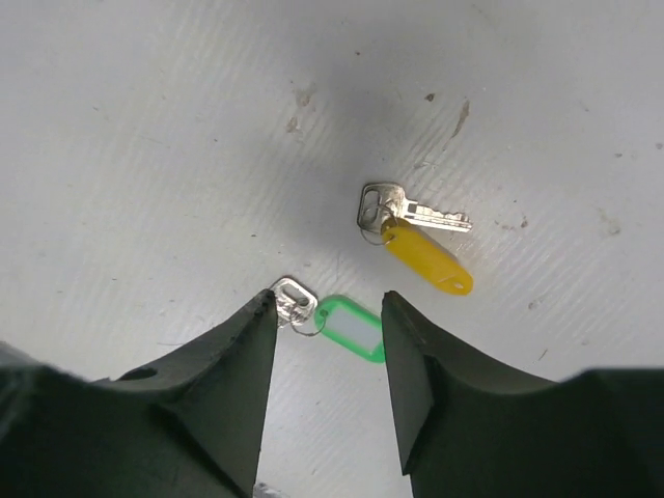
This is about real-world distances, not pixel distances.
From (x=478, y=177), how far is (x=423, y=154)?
0.027 metres

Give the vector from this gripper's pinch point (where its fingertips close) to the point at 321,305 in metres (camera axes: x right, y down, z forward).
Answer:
(-0.005, 0.010, 0.056)

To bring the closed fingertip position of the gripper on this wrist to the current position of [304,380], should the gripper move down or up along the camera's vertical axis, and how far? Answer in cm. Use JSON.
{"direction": "down", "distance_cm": 5.3}

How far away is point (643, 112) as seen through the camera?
0.168m

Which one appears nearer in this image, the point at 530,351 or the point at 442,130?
the point at 442,130

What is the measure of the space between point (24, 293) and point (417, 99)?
222 mm

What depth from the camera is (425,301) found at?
20.2 cm

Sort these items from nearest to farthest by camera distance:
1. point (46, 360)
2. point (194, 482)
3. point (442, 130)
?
1. point (194, 482)
2. point (442, 130)
3. point (46, 360)

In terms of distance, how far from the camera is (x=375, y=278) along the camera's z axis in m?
0.199

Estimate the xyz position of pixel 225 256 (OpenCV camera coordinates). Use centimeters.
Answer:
(-5.3, 0.2, 20.0)

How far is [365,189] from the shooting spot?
184mm

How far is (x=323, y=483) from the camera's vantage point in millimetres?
245

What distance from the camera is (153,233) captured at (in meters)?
0.198

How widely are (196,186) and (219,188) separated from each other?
11 millimetres

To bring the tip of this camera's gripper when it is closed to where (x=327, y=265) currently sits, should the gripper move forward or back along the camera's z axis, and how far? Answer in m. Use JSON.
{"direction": "forward", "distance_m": 0.049}

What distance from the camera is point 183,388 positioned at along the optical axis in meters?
0.063

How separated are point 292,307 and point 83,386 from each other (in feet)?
0.559

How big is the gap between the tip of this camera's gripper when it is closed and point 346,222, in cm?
5.2

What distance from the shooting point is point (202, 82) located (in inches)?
6.83

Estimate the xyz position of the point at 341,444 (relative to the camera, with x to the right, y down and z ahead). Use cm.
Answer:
(0.5, 11.2, 23.4)

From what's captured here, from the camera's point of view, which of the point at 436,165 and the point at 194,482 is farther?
the point at 436,165

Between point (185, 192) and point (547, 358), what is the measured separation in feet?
0.658

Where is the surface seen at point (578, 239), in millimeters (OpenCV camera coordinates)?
(115, -6, 187)

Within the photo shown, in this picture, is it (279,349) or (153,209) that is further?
(279,349)

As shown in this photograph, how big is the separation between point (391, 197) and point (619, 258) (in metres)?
0.113

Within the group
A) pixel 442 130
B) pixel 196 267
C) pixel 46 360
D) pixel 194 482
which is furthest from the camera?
pixel 46 360

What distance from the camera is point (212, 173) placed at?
0.186m
